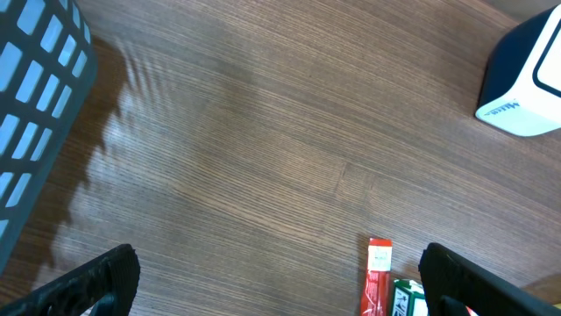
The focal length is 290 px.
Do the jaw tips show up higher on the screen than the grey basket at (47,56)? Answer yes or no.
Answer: no
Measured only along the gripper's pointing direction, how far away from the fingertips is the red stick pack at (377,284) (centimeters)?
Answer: 14.0
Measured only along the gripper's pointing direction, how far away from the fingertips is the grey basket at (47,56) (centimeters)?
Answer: 12.9
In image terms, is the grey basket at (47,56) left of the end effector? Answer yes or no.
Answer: yes
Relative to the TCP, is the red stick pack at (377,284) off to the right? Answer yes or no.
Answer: yes
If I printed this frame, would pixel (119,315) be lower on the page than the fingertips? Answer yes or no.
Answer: yes
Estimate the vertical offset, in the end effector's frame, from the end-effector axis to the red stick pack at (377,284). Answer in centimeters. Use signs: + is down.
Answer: 17.9
